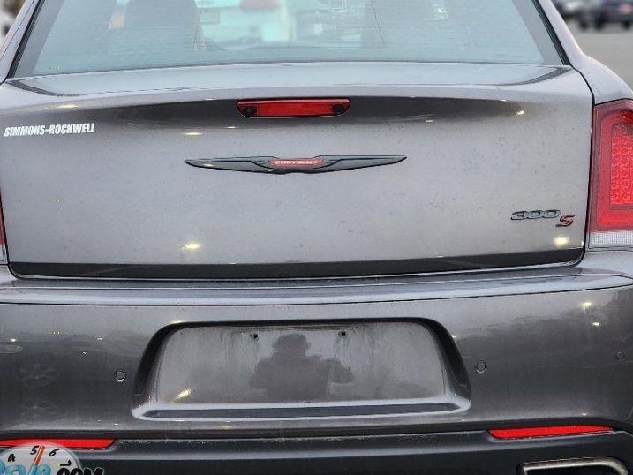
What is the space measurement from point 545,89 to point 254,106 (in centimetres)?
70

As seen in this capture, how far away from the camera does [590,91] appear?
2779mm

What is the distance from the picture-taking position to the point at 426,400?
2577 mm

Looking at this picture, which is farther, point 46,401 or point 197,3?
point 197,3

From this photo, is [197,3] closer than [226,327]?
No

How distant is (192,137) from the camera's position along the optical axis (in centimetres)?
261

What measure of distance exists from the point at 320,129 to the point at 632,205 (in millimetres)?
773

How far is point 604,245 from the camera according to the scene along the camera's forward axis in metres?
2.70

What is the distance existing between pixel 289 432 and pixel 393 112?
761mm

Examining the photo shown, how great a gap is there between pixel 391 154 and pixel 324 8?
0.96m

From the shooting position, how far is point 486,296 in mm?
2562

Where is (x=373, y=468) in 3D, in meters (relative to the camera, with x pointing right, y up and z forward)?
(0.13, -0.52, 2.59)

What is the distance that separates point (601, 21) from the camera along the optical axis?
47250 mm

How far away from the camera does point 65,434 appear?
259 centimetres

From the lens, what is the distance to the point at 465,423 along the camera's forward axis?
258 cm

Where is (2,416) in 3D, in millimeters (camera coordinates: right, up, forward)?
(-714, -406, 2595)

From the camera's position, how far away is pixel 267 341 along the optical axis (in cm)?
255

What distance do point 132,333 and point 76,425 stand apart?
255mm

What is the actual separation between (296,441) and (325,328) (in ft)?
0.85

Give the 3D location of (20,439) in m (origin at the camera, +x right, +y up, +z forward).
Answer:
(-0.68, -0.46, 2.61)

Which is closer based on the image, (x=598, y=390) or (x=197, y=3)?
(x=598, y=390)
